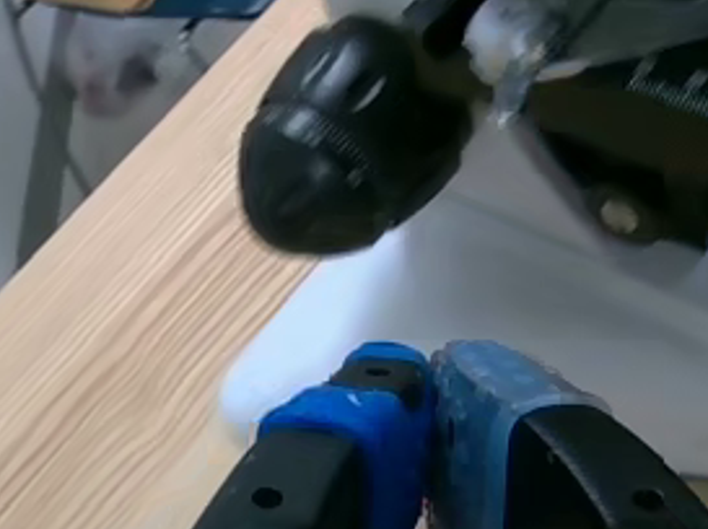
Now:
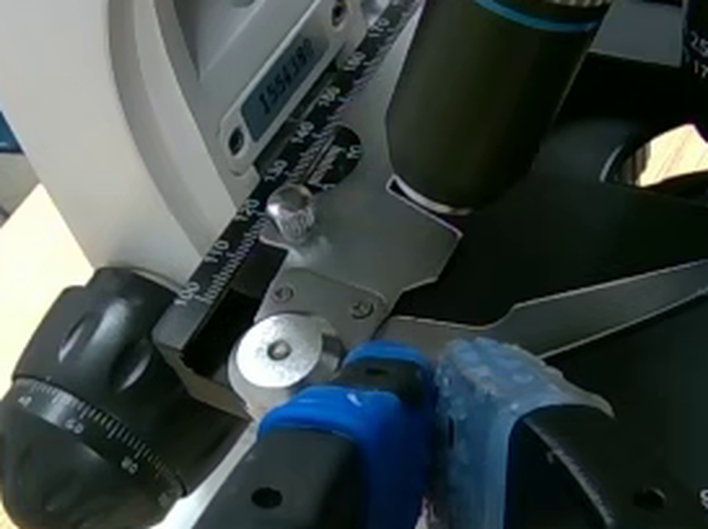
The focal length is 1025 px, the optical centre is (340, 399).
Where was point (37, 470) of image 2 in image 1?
[275, 176]
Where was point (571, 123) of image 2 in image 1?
out of view
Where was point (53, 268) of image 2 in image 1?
hidden
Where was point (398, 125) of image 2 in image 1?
out of view
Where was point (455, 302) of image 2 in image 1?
out of view
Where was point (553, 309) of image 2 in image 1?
out of view
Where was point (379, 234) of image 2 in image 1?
out of view
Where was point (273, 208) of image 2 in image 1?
out of view
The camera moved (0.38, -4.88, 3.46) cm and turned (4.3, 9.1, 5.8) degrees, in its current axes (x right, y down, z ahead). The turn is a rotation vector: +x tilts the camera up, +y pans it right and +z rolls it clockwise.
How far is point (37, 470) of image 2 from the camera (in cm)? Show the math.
Match in image 1: (275, 176)
Lens distortion: small
With the camera's turn undone = (275, 176) rotated by (-4.3, -9.1, -5.8) degrees = (92, 267)
Parallax in y = 267 - 470 = -203 px
Pixels from centre = 267 - 399 = -132 px
Depth = (focal length * move down - pixels from centre * move ahead) / parallax = (1025 * (-4.88) - (-132) * 3.46) / (-203) = (-5002 - (-456.72)) / (-203) = -4545.28 / (-203) = 22.4 cm
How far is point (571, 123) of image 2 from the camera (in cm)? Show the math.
Match in image 1: out of view, so can't triangulate
Estimated depth ≈ 18.8 cm
